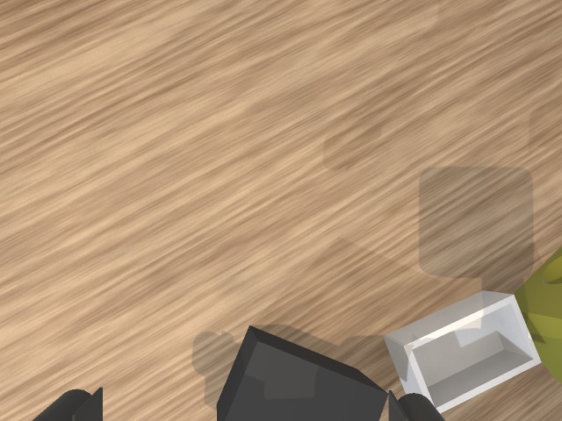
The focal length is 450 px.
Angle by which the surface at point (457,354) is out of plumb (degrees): 90
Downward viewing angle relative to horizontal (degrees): 80
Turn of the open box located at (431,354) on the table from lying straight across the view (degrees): 22
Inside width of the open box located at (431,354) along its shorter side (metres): 0.032
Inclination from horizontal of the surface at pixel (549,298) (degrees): 90
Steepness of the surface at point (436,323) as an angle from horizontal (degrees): 90
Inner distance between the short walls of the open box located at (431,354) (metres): 0.061
